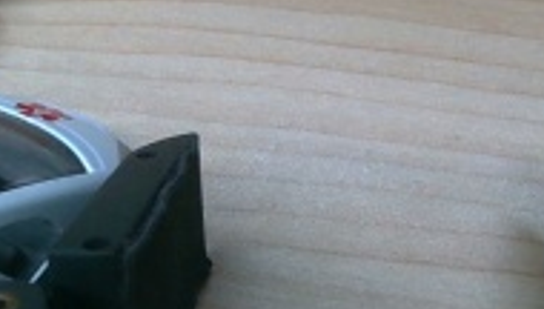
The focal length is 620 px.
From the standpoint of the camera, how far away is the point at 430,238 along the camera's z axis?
0.11 metres

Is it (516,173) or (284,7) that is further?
(284,7)

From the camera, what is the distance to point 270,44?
0.13 meters

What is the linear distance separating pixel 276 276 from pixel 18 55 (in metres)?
0.07

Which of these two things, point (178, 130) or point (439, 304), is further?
point (178, 130)

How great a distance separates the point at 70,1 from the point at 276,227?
0.235ft

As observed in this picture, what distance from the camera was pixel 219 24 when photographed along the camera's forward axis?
0.14 meters

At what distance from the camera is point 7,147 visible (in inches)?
3.94

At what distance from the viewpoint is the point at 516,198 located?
0.11 meters

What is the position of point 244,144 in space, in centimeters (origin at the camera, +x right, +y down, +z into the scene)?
(-0.5, -0.2, 12.0)

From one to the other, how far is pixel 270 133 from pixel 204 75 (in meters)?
0.02

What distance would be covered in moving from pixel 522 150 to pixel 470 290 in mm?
30

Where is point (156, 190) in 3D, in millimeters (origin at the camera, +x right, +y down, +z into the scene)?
(-13, 4, 73)

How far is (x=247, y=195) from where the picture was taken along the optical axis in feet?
0.38

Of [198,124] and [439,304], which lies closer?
[439,304]

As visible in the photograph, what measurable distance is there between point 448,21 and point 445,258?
54 mm

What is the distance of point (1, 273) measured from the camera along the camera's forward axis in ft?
0.28

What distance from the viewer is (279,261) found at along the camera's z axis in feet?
0.36

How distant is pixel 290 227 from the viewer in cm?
11.1

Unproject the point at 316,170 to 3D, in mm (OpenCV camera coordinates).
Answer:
(8, 3, 116)

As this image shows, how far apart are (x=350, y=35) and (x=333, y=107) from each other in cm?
1.9
